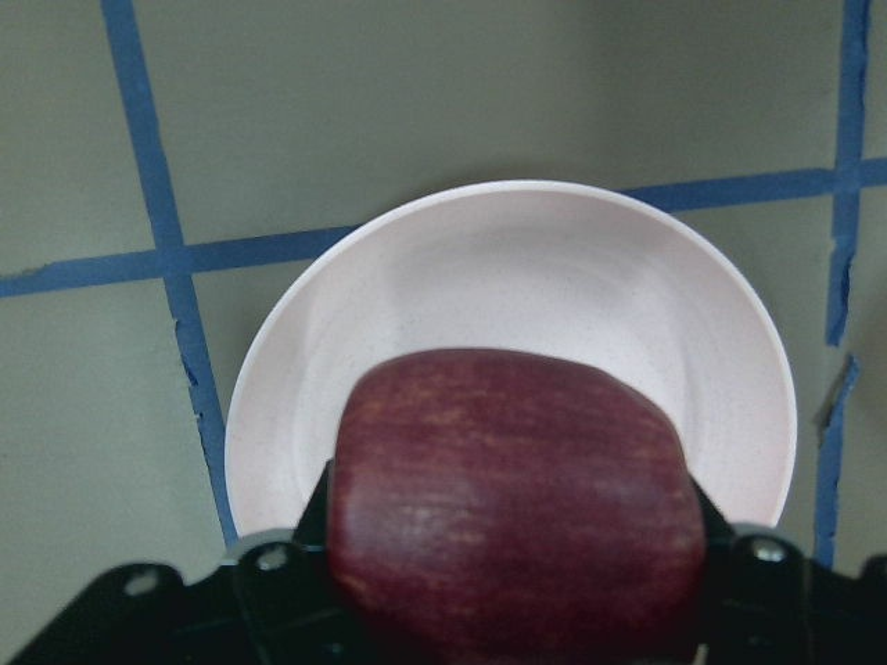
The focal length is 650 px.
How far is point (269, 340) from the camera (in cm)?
20.9
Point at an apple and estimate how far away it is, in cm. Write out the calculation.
Location: (513, 498)
Edges: (329, 503), (699, 503)
Size in pixels = 699 - 329 = 370 px
Physical size ≈ 6.7 cm
Distance = focal length × physical size / size in pixels = 650 × 6.7 / 370 = 11.8 cm
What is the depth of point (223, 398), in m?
0.241
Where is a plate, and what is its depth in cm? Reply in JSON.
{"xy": [553, 262], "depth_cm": 22.7}
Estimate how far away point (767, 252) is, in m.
0.238
